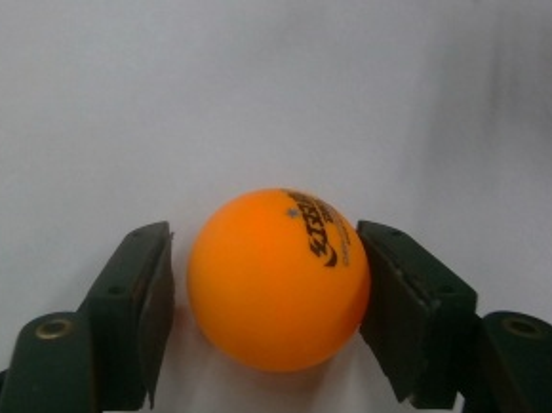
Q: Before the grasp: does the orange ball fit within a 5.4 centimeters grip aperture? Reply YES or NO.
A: YES
